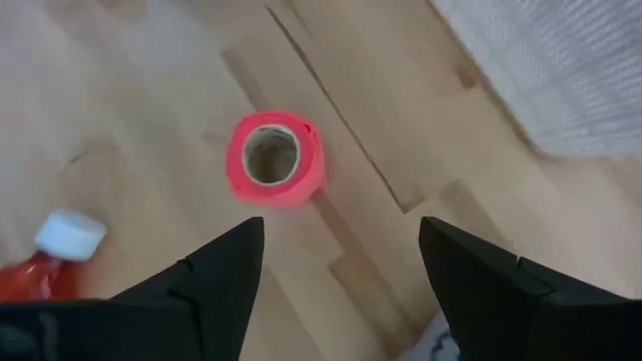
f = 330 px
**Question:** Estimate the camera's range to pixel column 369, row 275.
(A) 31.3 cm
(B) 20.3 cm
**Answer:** B

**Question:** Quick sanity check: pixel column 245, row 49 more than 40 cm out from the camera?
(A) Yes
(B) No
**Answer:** B

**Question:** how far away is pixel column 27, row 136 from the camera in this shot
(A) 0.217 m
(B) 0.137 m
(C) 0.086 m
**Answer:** A

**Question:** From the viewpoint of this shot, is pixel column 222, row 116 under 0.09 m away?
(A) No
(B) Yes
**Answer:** A

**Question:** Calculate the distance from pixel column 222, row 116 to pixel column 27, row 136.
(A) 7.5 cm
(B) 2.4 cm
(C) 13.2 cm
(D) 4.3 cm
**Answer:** C

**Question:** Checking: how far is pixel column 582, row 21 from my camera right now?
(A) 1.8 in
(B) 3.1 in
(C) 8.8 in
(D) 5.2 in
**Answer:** D

